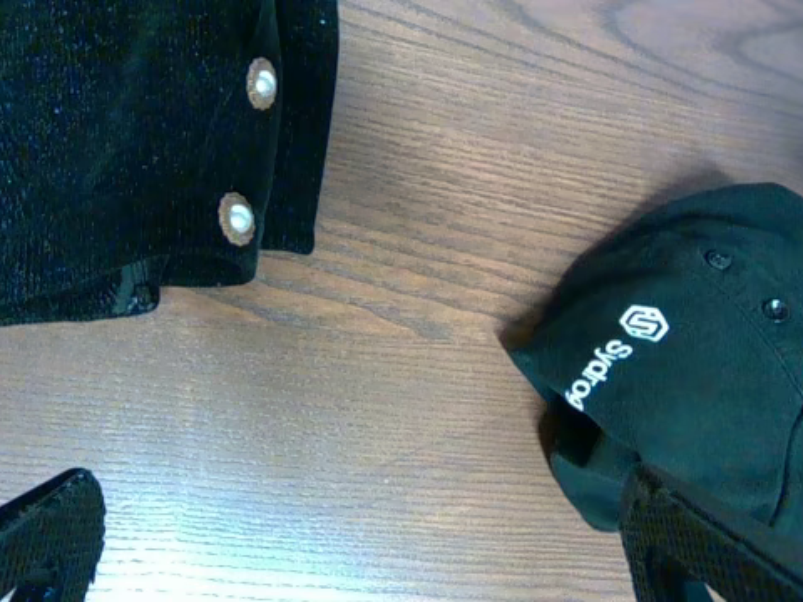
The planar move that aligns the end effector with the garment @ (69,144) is 128mm left and 28mm up.
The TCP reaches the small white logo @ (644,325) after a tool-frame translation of 155mm right, 64mm down and 180mm forward.
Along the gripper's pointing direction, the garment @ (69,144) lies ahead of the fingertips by 182mm.
